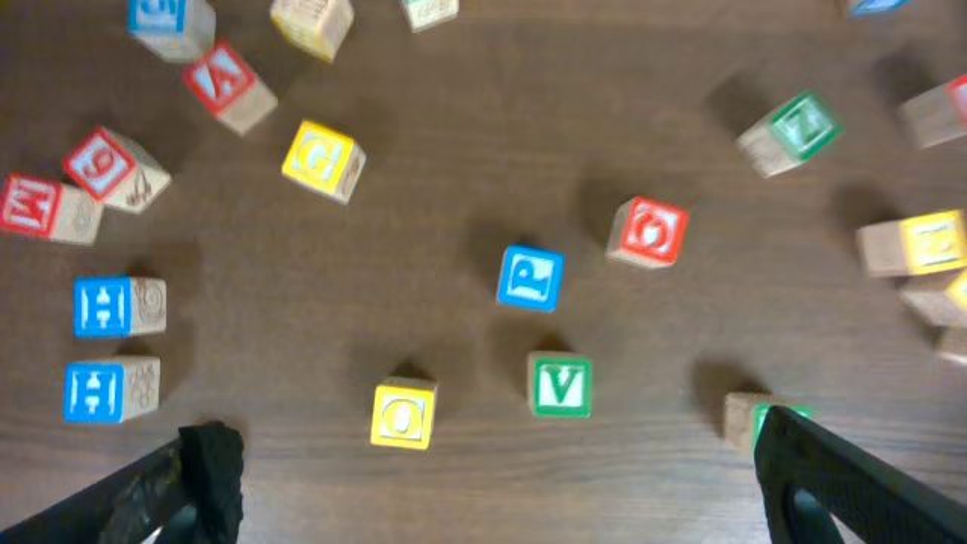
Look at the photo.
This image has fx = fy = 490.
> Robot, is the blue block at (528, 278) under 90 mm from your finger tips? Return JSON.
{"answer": false}
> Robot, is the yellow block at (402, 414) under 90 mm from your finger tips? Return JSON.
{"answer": false}
